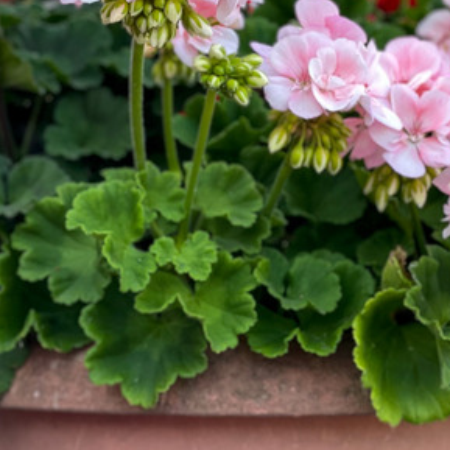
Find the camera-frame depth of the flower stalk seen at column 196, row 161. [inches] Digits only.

38.8

